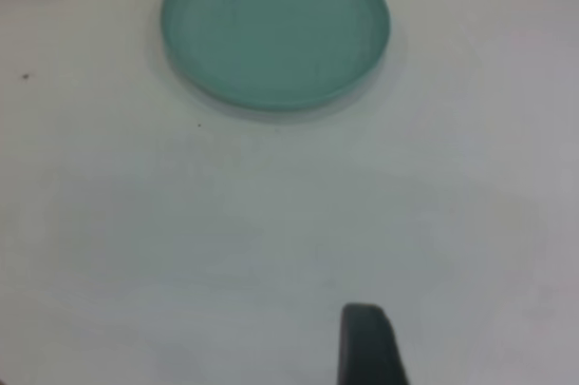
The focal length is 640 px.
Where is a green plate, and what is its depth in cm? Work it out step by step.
Position in the image: (275, 24)
Edges: (162, 25), (389, 25)
Size in pixels = 389 − 162 = 227 px
True size ≈ 20.1 cm
Distance = focal length × true size / size in pixels = 640 × 20.1 / 227 = 56.7 cm
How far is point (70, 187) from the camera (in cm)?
50.2
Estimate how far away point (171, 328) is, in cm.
44.4
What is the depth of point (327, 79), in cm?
55.1
